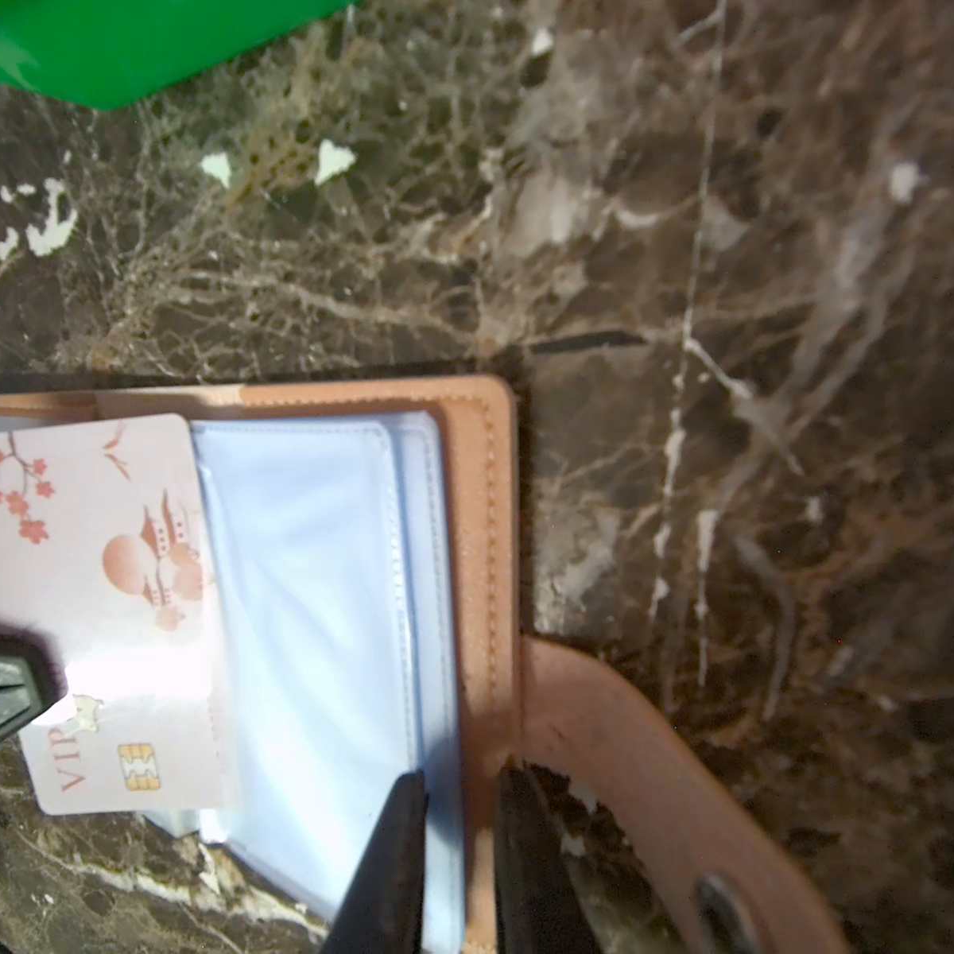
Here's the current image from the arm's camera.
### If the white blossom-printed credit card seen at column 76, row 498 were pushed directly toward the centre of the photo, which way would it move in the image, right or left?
right

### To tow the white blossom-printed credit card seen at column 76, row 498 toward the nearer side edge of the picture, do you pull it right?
no

